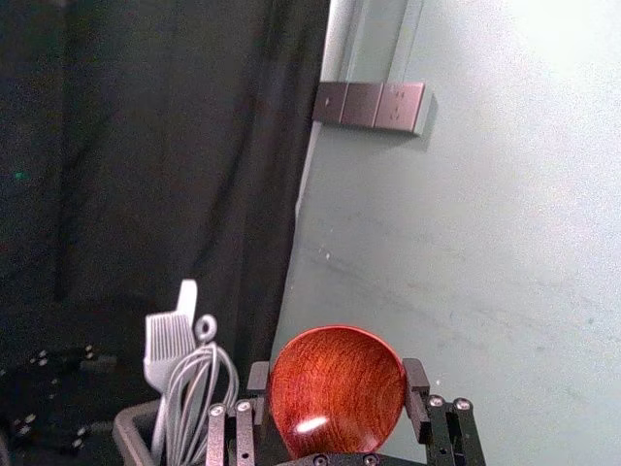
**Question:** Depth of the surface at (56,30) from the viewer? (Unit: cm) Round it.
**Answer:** 60

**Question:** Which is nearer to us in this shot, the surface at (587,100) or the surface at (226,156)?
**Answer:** surface at (587,100)

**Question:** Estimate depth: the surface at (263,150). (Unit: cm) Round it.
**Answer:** 88

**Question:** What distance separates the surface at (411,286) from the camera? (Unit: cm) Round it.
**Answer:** 75

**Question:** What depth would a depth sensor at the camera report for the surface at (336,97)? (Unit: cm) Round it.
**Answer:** 83

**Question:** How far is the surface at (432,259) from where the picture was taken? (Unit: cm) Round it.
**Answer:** 73

